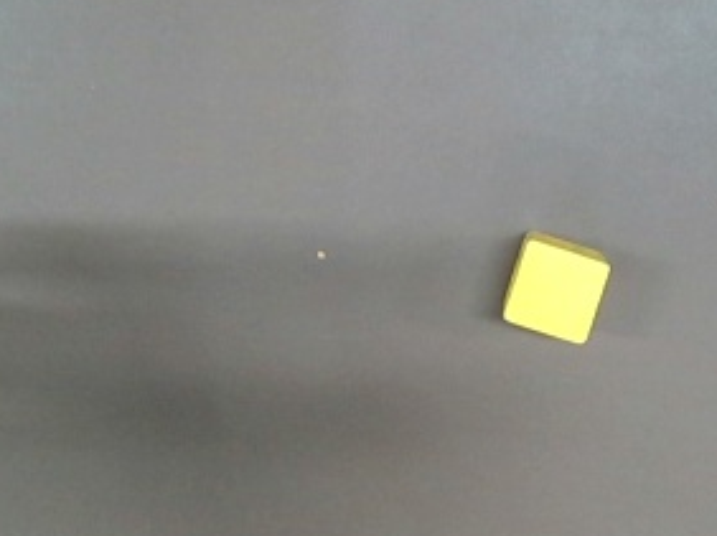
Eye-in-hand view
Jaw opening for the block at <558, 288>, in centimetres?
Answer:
That'd be about 5.1 cm.
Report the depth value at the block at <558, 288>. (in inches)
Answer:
Maybe 22.3 in.
